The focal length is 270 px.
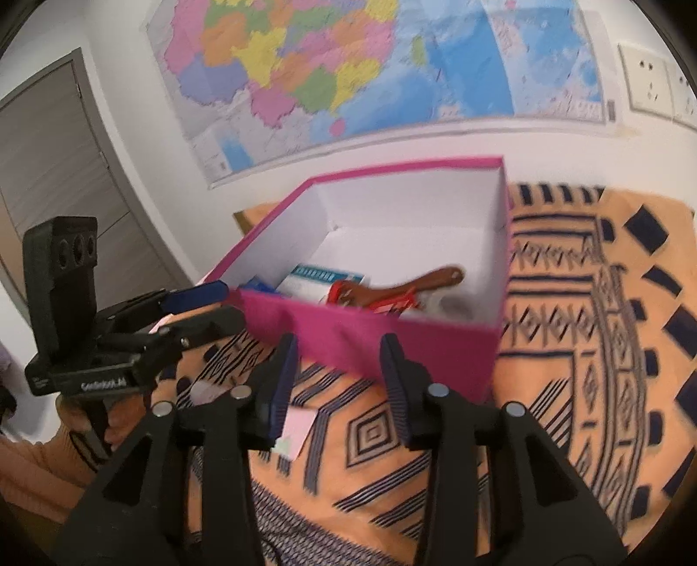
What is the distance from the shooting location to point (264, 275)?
349 mm

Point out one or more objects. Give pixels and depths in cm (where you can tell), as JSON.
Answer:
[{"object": "wall map", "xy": [370, 65], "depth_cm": 28.6}, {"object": "white-and-blue carton", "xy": [325, 279]}, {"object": "brown wooden-handled brush", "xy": [418, 283], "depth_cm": 27.7}, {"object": "orange patterned cloth", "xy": [588, 348]}]

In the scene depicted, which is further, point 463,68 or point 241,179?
point 241,179

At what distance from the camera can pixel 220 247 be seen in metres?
0.95

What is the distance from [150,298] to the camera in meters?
0.19

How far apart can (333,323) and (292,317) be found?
44mm

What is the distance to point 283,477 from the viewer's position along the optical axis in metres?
0.17

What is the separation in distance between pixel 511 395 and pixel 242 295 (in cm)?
24.5

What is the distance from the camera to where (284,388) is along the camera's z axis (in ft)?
0.28

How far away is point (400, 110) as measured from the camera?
0.32 metres

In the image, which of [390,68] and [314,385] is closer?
[314,385]

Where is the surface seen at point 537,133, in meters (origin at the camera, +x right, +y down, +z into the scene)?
(0.246, -0.173, 0.228)

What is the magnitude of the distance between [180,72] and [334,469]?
830mm

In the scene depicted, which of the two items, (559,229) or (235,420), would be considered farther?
(559,229)

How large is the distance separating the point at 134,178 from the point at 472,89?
57.98 inches

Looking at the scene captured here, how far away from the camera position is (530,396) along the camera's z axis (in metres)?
0.15

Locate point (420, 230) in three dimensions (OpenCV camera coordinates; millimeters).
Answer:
(118, -62, 368)

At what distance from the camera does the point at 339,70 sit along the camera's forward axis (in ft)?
1.03
